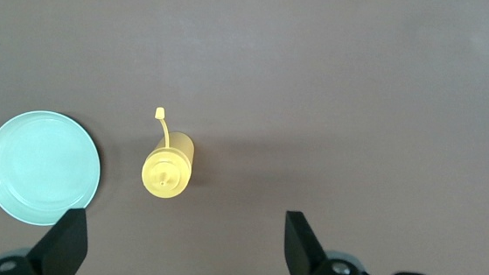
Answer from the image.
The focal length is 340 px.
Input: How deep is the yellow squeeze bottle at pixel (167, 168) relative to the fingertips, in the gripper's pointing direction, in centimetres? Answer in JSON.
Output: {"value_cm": 25.6}
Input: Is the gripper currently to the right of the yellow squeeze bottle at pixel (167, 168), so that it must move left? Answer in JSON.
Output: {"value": true}
